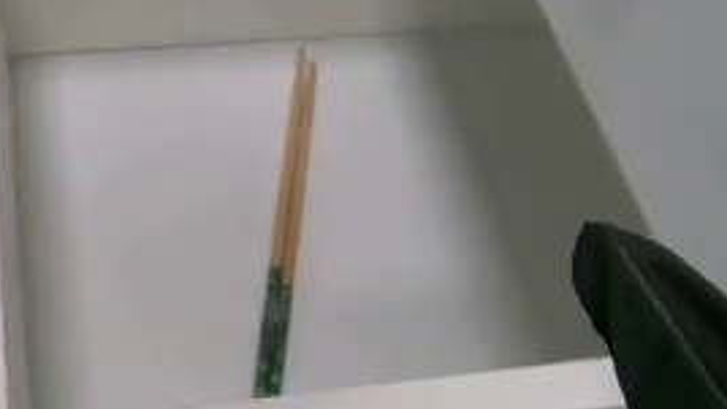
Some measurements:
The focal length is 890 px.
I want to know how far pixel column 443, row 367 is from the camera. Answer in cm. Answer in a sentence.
It's roughly 49.4 cm from the lens.

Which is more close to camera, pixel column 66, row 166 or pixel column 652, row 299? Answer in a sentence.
Pixel column 652, row 299 is closer to the camera.

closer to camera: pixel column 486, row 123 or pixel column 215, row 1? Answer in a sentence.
Pixel column 215, row 1 is nearer.

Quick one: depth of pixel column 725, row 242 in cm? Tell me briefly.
Close to 27.1 cm.

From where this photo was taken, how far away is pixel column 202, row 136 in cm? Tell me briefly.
Depth: 54.5 cm.

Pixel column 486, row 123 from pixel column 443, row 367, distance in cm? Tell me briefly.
Close to 18.4 cm.

